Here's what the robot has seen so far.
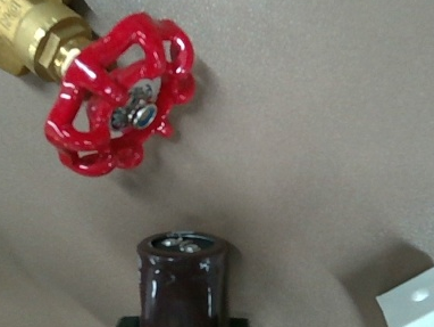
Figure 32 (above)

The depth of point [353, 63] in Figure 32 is 14.8 cm.
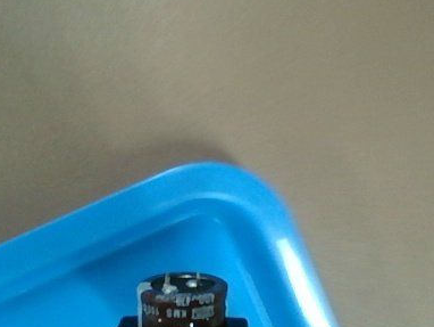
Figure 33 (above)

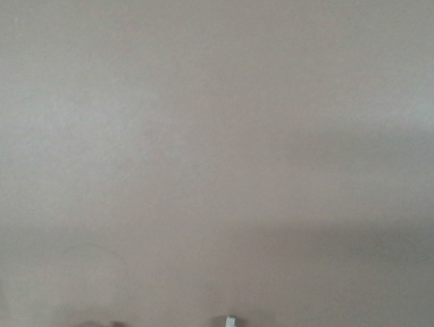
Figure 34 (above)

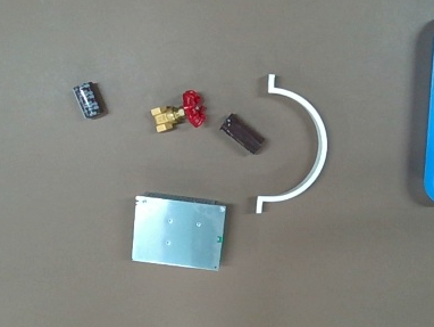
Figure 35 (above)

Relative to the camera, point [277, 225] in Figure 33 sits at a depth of 16.6 cm.
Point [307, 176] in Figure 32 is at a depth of 15.4 cm.
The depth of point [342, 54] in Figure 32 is 14.8 cm.
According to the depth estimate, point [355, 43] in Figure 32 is 14.7 cm from the camera.
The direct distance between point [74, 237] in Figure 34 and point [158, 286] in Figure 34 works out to 9.1 cm.
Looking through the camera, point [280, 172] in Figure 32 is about 15.5 cm away.
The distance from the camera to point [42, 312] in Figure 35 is 69.8 cm.
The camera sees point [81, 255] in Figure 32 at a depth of 16.6 cm.
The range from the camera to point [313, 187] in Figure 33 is 19.9 cm.
